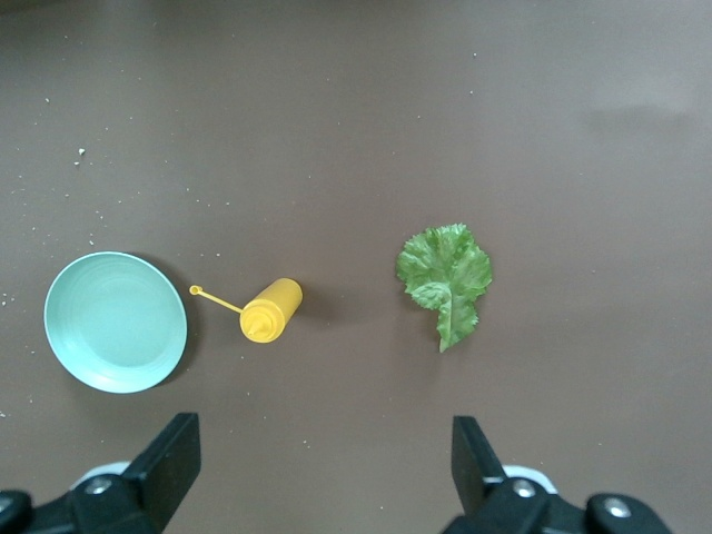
How far is the lettuce seen at 445,273 located from pixel 477,453, in mm?
Answer: Approx. 459 millimeters.
If I'm looking through this camera, how far away is pixel 631,446, in mm?
Answer: Approx. 603 millimeters.
What's the camera's distance to the lettuce seen at 445,273, in mm?
Answer: Approx. 570 millimeters.
